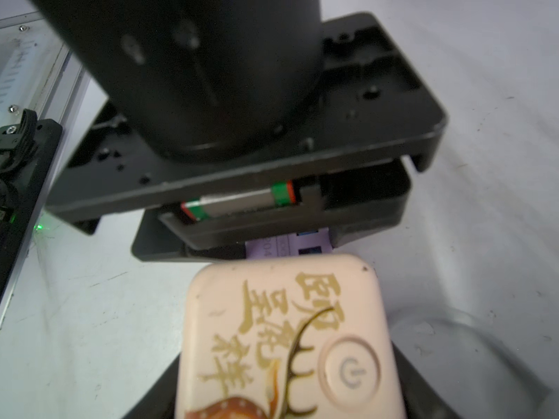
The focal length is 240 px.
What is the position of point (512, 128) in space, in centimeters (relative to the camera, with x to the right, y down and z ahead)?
(17.1, -5.5, 16.4)

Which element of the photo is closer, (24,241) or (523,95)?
(523,95)

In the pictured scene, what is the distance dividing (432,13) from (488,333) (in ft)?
0.861

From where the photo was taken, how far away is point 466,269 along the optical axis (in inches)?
5.42

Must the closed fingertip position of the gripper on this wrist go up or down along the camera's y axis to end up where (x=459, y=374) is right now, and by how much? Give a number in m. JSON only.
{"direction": "down", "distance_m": 0.032}

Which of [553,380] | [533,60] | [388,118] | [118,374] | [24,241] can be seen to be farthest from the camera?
[24,241]

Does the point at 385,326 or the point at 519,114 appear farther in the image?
the point at 519,114

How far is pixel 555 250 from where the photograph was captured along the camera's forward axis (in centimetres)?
13.3

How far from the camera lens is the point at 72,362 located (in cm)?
16.2

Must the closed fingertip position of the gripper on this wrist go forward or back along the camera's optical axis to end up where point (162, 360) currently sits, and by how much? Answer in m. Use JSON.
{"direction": "forward", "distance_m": 0.056}

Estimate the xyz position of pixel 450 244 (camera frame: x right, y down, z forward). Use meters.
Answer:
(0.108, 0.021, 0.144)

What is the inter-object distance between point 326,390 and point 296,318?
0.016 meters

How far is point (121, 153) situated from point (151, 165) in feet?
0.048

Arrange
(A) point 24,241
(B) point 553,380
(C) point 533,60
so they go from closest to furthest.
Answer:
(B) point 553,380
(C) point 533,60
(A) point 24,241

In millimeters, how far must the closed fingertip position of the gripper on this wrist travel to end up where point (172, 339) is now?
98

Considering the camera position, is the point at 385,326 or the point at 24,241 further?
the point at 24,241

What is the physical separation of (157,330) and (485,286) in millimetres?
205

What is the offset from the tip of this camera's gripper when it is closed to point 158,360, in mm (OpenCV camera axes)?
(-80, 39, 57)

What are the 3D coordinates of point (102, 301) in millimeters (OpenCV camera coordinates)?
(-126, 61, 174)

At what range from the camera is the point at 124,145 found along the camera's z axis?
7.1 cm

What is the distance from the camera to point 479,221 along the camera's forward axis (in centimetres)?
14.6

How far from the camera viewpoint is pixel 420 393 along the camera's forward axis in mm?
61

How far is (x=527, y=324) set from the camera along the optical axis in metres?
0.123

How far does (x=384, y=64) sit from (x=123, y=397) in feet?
0.683

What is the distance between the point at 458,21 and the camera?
8.32 inches

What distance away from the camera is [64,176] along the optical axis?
0.231 feet

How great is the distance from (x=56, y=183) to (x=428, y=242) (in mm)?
179
